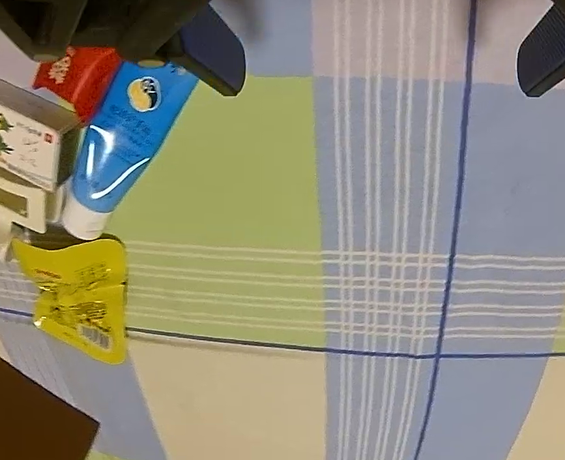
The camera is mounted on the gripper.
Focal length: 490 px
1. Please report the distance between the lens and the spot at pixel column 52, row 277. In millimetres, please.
Along the camera's viewing axis, the spot at pixel column 52, row 277 is 293 millimetres out.
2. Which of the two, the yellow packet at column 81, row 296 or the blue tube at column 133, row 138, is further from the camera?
Of the two, the yellow packet at column 81, row 296 and the blue tube at column 133, row 138, the farther is the yellow packet.
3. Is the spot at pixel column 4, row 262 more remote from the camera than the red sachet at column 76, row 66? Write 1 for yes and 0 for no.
1
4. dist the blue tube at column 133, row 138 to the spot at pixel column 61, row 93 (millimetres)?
Measured in 3D, the distance from the blue tube at column 133, row 138 to the spot at pixel column 61, row 93 is 45 millimetres.
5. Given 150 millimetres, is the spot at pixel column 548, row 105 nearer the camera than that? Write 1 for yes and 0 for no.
0
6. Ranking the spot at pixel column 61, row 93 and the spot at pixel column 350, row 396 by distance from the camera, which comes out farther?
When the spot at pixel column 61, row 93 and the spot at pixel column 350, row 396 are compared by camera distance, the farther is the spot at pixel column 350, row 396.
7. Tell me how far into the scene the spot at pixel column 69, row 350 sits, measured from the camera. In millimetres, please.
In camera coordinates, the spot at pixel column 69, row 350 has a depth of 361 millimetres.
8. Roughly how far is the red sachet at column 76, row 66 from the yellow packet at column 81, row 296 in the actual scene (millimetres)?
The segment joining the red sachet at column 76, row 66 and the yellow packet at column 81, row 296 has a length of 157 millimetres.
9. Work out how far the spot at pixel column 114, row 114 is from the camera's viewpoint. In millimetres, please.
The camera sees the spot at pixel column 114, row 114 at a depth of 233 millimetres.
